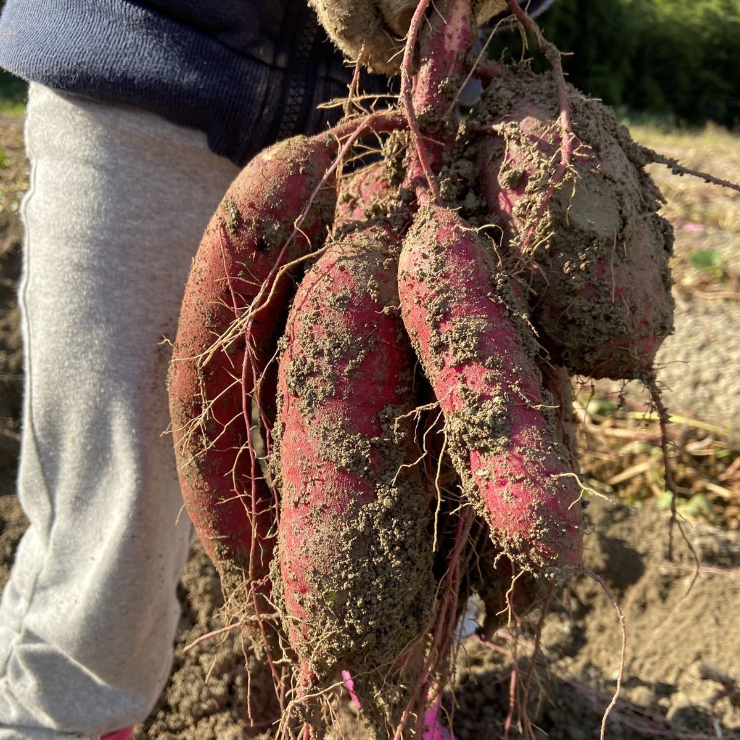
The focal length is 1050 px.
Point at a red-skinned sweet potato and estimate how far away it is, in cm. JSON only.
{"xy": [221, 365], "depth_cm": 43.4}
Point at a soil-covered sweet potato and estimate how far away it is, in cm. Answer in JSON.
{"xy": [350, 466], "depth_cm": 39.3}
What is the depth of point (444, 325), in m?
0.385
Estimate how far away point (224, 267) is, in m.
0.422
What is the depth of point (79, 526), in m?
0.499
